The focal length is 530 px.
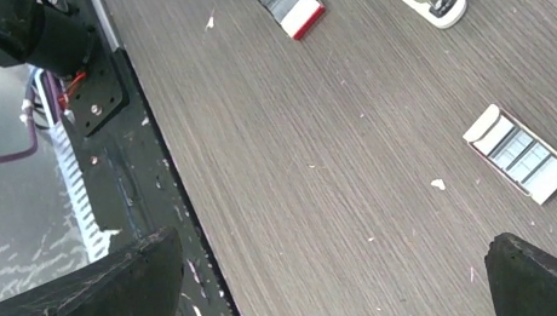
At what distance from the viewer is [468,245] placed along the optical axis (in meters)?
0.33

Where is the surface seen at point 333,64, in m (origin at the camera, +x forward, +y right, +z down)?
(0.425, 0.046, -0.075)

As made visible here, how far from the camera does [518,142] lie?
1.039 feet

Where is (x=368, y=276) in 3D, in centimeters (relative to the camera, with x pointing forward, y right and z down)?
(36.8, 6.5, 8.5)

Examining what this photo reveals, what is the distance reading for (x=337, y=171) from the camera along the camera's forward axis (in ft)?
1.32

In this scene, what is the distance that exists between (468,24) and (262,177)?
0.659ft

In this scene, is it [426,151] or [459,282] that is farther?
[426,151]

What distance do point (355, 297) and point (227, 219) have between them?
0.451ft

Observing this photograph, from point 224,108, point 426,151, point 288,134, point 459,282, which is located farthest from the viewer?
point 224,108

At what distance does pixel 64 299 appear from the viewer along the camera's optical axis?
0.319 ft

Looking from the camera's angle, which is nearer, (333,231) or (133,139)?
(333,231)

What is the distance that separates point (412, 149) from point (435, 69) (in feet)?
0.20

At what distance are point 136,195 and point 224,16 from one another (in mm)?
190

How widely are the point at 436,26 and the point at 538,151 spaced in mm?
126

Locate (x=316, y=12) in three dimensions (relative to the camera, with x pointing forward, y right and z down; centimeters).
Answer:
(43.5, 3.3, -11.9)

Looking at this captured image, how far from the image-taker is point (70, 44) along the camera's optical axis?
57.1cm

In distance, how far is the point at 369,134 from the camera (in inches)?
15.47

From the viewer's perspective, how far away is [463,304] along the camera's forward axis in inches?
12.83

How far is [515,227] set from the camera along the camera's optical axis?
0.32 metres

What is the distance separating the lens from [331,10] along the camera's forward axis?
43.9cm

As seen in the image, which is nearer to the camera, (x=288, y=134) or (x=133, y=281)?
(x=133, y=281)

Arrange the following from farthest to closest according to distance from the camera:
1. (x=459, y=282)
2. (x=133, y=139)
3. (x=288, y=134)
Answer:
(x=133, y=139)
(x=288, y=134)
(x=459, y=282)

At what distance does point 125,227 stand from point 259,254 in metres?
0.16
